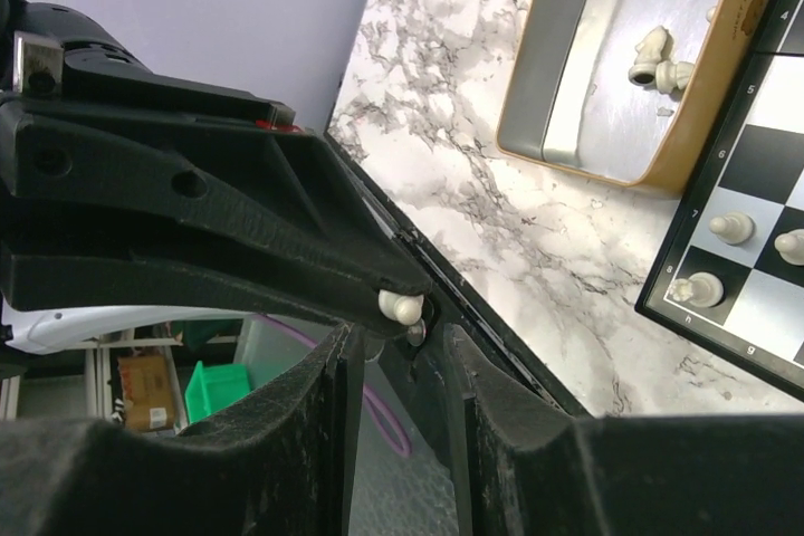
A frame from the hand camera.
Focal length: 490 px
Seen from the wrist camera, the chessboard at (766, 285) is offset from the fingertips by 17 cm right.
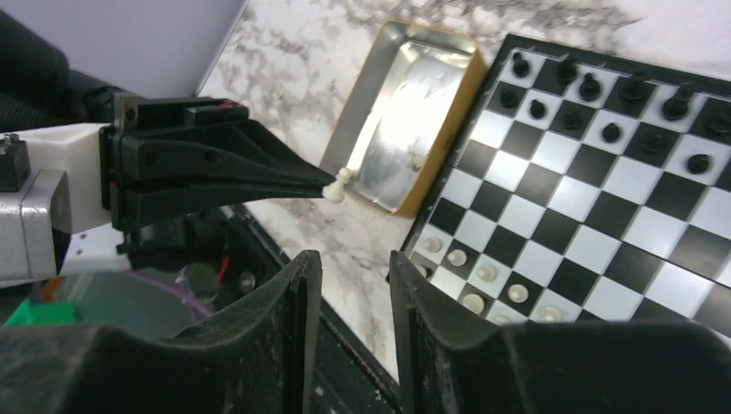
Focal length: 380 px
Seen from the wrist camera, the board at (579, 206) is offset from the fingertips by 19 cm right.
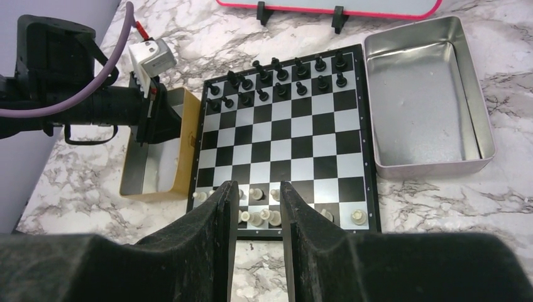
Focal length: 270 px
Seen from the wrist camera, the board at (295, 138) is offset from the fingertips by 4 cm right.
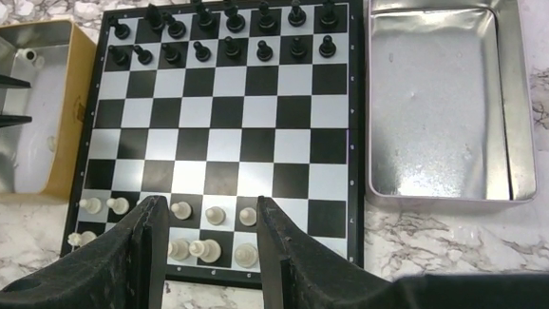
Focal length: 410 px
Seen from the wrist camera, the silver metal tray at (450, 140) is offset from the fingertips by 20 cm right.
